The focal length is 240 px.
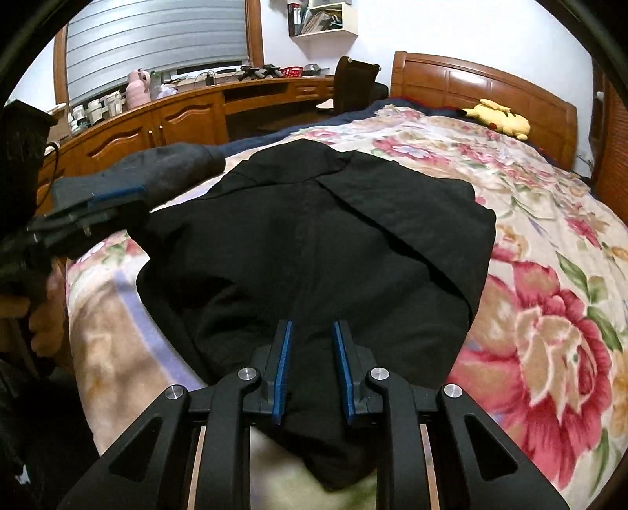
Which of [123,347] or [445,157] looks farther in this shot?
[445,157]

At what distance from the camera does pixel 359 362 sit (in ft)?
0.280

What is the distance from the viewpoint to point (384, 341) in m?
0.129

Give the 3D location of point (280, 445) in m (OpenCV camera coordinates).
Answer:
(-0.017, 0.092, 0.104)

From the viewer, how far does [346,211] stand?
0.665 ft

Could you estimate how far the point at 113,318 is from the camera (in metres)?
0.168

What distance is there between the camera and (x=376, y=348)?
126mm

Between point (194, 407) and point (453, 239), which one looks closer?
point (194, 407)

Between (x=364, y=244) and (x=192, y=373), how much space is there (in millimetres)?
148

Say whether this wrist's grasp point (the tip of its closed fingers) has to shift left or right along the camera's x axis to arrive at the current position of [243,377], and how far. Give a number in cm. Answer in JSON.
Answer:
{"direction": "left", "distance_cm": 2.4}

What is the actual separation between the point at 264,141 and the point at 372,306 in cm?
65.7

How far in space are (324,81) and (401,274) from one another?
1.920 meters

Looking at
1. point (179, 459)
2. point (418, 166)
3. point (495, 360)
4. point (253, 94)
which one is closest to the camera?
point (179, 459)

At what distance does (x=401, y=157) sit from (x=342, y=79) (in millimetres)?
976

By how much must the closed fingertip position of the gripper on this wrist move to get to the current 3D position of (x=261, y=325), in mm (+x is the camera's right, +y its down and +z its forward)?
(-31, -4, 10)

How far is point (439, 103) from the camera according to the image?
1.076 metres

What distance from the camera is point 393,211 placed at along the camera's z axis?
0.637 ft

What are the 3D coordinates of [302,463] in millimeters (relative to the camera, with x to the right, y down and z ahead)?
(-5, 98, 96)

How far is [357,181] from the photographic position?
0.750 ft

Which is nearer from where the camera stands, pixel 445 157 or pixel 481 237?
pixel 481 237

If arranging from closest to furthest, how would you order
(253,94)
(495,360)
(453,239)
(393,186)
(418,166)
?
1. (495,360)
2. (453,239)
3. (393,186)
4. (418,166)
5. (253,94)

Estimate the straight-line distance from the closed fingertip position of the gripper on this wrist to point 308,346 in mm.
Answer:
6

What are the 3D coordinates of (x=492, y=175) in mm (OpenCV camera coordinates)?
(436, -230, 444)

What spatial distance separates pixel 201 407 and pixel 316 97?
1930 millimetres

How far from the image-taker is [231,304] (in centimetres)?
14.2

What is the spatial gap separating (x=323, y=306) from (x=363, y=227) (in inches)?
2.93

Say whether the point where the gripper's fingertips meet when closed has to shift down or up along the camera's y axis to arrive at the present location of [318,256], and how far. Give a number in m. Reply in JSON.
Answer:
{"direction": "up", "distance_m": 0.046}
